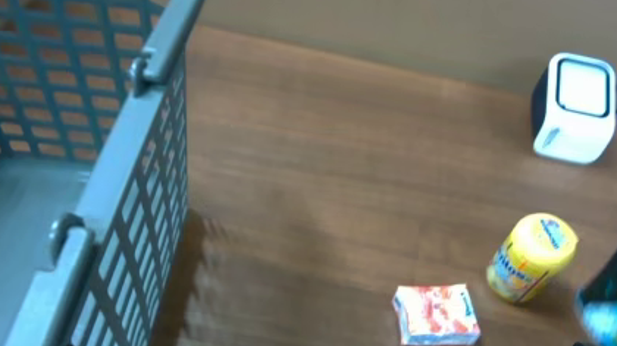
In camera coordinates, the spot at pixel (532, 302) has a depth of 19.1 in.
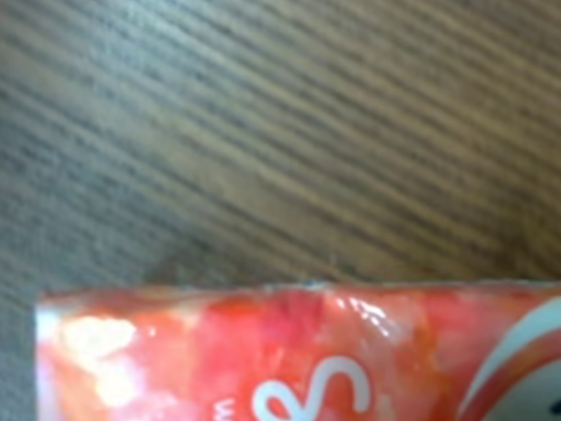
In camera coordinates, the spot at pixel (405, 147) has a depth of 3.7 in.
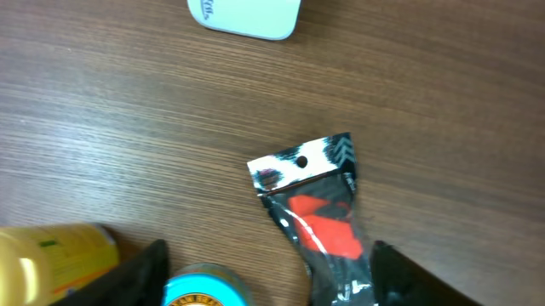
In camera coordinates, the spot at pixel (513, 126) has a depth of 9.6 in.
